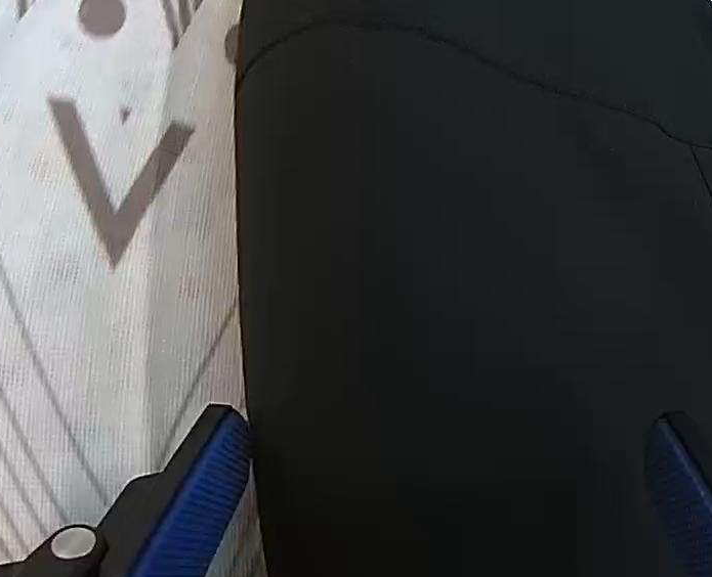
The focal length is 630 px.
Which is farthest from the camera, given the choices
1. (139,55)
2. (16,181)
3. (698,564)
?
(139,55)

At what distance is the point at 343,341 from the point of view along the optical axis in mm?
124

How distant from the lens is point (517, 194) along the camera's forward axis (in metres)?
0.156

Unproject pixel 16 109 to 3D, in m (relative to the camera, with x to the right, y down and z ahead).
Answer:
(-0.083, -0.040, 0.129)

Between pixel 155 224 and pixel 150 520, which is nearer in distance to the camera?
pixel 150 520

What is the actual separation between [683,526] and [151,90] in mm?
153

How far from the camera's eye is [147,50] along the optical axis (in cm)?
15.1

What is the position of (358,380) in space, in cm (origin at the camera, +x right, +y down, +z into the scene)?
(0.0, 1.8, 12.1)

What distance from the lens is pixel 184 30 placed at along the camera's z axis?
15.8 cm

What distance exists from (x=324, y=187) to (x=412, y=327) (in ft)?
0.119

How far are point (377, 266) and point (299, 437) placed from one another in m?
0.039

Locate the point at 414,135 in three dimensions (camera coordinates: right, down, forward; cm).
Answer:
(1.4, -3.7, 14.6)

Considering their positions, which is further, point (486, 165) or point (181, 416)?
point (486, 165)

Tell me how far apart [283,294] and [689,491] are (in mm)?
86

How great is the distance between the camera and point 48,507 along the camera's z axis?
11.0cm

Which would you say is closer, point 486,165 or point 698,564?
point 698,564

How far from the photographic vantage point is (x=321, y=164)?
0.137 m

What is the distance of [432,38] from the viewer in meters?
0.158

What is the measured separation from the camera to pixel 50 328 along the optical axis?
121 mm

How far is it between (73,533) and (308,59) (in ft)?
0.381

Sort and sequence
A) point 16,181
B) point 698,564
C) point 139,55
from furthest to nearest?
point 139,55 → point 16,181 → point 698,564

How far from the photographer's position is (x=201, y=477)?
9.7 cm
